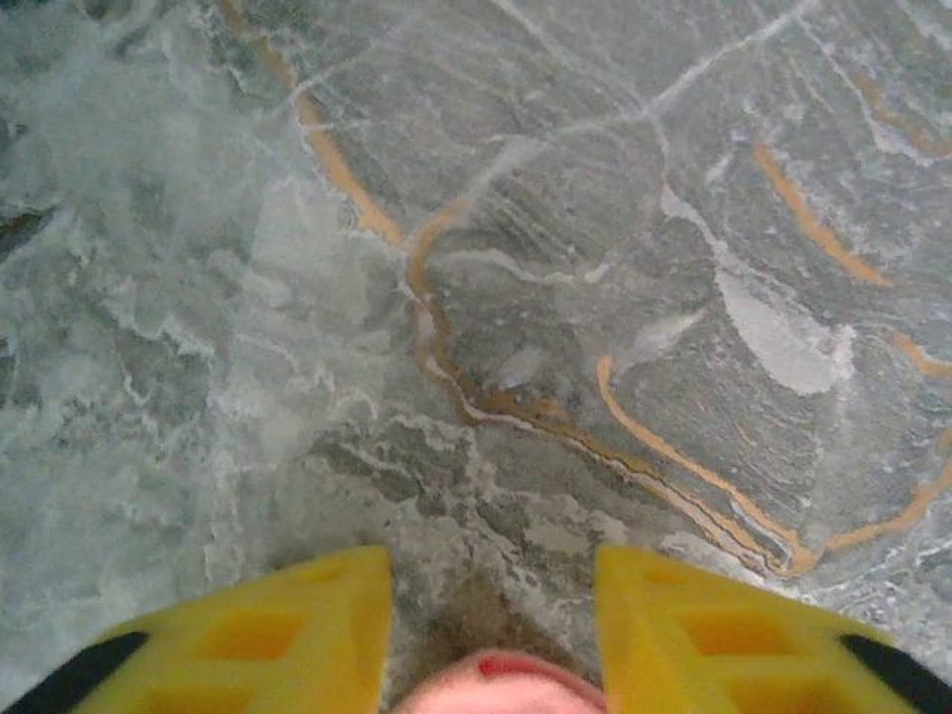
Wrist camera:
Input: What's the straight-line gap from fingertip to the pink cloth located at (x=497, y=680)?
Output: 1.7 cm
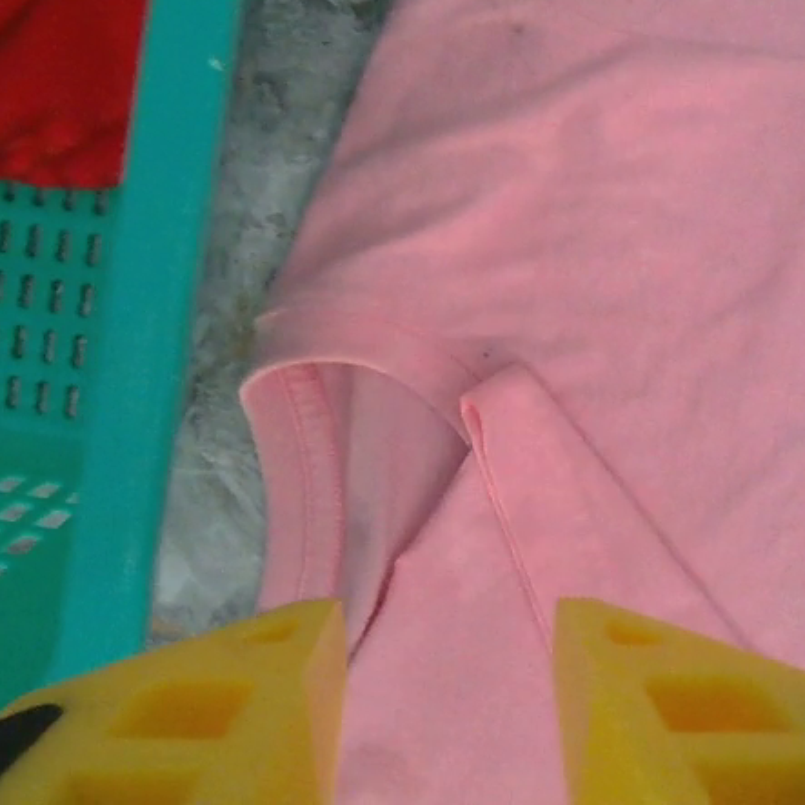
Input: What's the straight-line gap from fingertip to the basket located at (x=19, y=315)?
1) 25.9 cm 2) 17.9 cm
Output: 2
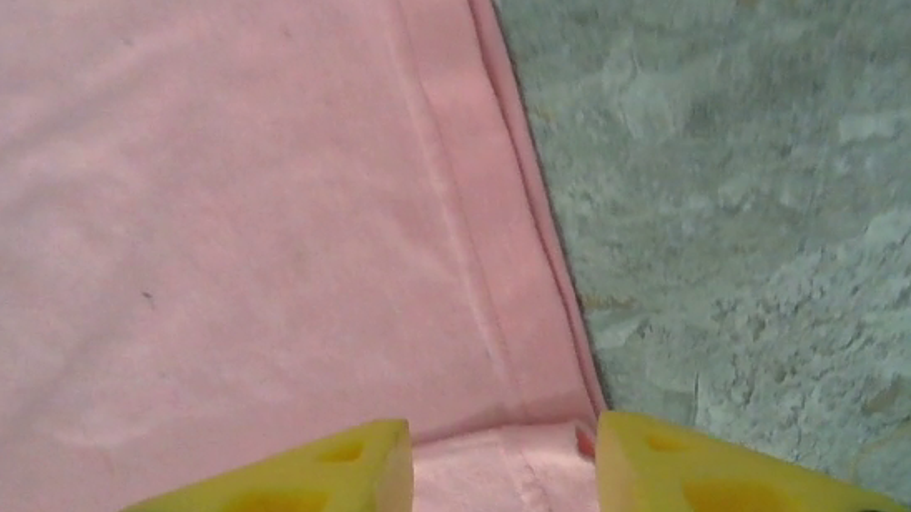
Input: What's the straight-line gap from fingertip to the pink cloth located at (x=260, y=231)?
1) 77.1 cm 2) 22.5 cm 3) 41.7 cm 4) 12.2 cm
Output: 4
